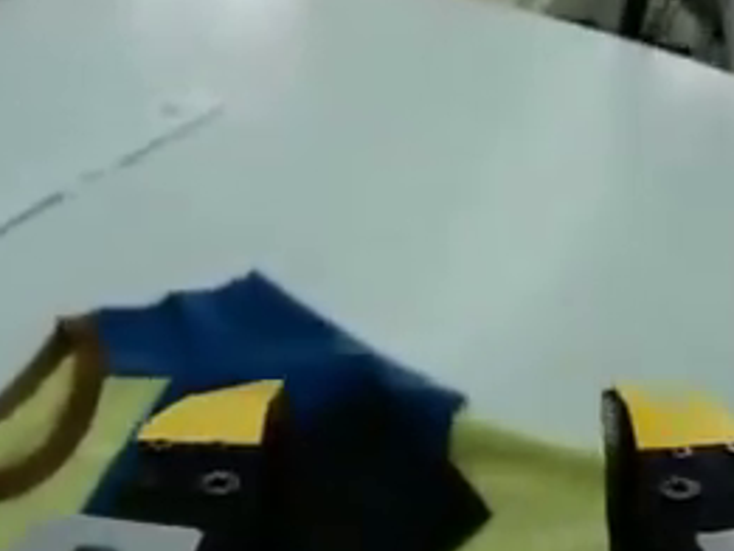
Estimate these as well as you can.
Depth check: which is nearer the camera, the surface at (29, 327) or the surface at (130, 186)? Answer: the surface at (29, 327)
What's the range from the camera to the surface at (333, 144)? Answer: approx. 47.1 cm
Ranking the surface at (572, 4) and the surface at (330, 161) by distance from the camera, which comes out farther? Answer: the surface at (572, 4)
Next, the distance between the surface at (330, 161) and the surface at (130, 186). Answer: approx. 15.7 cm
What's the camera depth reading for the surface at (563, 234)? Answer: approx. 39.2 cm
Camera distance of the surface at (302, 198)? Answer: approx. 41.9 cm
